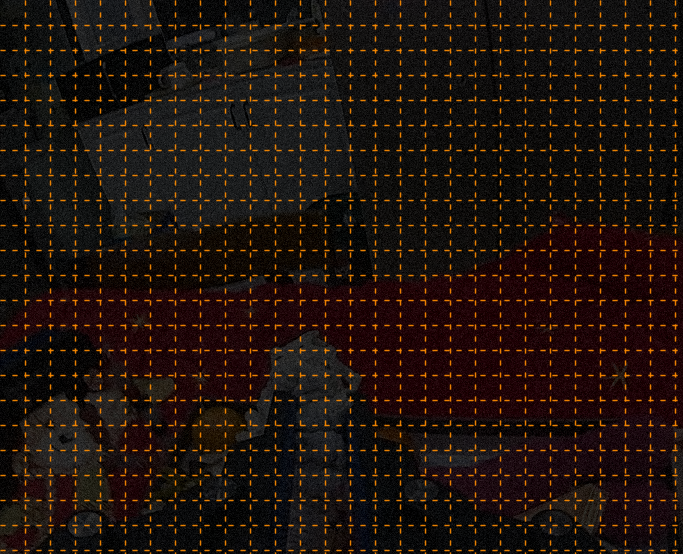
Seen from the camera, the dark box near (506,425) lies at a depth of 23.8 cm.
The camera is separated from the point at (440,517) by 7.1 cm.
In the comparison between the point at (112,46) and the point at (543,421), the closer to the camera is the point at (543,421).
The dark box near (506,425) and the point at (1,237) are 203.8 cm apart.
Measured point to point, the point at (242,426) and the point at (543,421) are 18.9 cm apart.
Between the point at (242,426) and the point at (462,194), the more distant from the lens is the point at (462,194).
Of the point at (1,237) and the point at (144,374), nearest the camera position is the point at (144,374).
